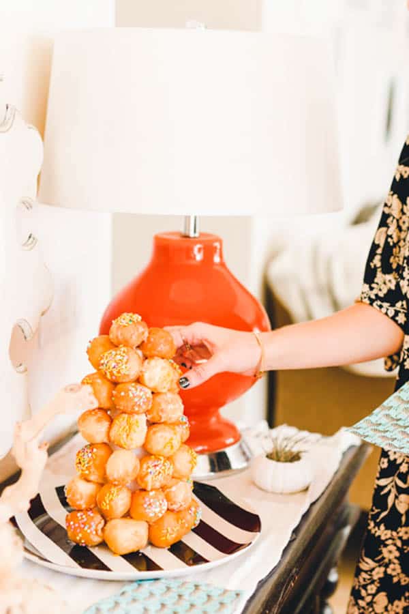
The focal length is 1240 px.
The picture puts the glazed donut at (125, 535) at a depth of 1.50 m.
Tip to tip, the white pumpkin planter measures about 0.09 m.
The span of the glossy orange ceramic lamp at (193, 168) from edge to edge is 0.39 m.
The breadth of the glazed donut at (125, 535) is about 0.05 m.
